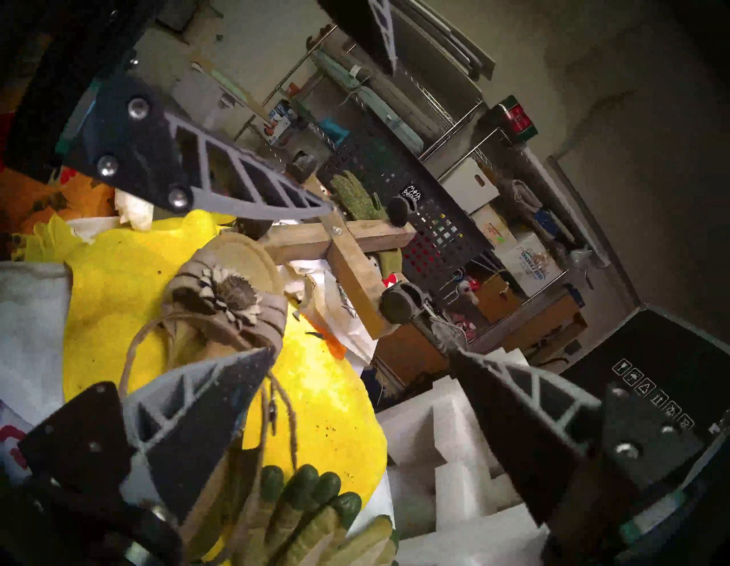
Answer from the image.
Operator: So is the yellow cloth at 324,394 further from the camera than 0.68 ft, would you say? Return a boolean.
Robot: true
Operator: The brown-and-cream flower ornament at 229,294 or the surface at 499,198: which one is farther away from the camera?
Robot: the surface at 499,198
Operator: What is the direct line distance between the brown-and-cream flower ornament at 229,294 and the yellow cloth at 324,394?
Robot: ~0.5 ft
